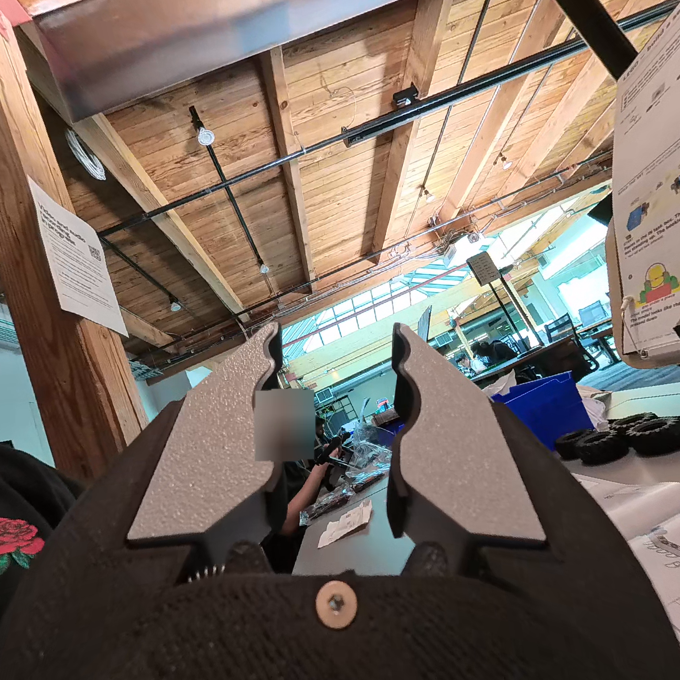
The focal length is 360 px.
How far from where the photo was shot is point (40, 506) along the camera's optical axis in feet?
1.232

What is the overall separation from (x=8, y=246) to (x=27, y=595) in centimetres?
133.0

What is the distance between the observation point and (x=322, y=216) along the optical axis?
15.193ft

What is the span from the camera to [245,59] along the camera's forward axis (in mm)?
2546

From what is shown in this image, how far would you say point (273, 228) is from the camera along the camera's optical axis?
4385mm

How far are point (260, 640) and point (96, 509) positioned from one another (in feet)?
0.133

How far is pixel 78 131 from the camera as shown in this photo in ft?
7.077

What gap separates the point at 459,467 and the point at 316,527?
0.844 meters

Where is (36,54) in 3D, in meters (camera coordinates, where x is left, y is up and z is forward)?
(1.453, 1.363, 1.766)

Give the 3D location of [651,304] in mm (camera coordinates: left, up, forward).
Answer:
(-383, 42, 443)

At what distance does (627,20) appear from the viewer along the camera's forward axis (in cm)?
333.1

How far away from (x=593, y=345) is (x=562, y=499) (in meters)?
6.022

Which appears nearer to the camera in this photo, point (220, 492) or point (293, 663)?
point (293, 663)

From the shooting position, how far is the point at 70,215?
45.58 inches

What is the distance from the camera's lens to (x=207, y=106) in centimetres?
269.2

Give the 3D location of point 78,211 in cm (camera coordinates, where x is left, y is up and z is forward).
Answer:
(213.8, 104.6, 295.3)

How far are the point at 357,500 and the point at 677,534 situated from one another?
74.3cm

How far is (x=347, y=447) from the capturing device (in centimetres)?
129.2

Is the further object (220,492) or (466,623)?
(220,492)

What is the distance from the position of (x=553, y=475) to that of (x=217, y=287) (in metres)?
4.669
